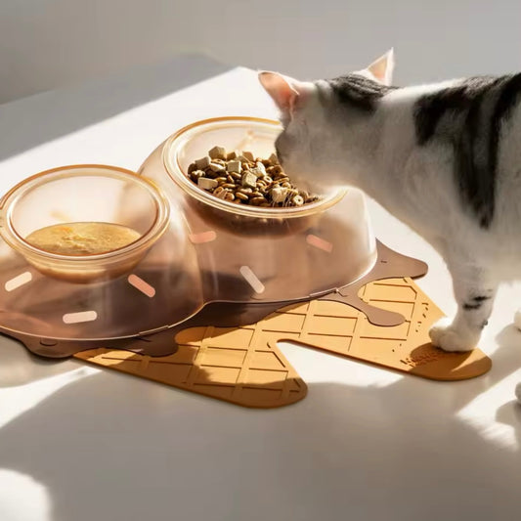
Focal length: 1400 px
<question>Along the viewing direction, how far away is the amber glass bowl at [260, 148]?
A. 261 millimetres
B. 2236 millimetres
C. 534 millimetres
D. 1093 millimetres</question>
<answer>D.</answer>
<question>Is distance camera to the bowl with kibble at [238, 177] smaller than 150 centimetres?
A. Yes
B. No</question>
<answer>A.</answer>
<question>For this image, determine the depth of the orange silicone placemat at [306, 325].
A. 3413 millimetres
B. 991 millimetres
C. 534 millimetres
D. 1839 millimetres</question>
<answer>B.</answer>
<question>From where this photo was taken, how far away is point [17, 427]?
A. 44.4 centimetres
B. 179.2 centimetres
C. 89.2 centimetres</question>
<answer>C.</answer>
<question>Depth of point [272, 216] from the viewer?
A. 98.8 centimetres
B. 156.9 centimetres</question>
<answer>A.</answer>
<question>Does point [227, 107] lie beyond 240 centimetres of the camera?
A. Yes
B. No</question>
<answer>B.</answer>
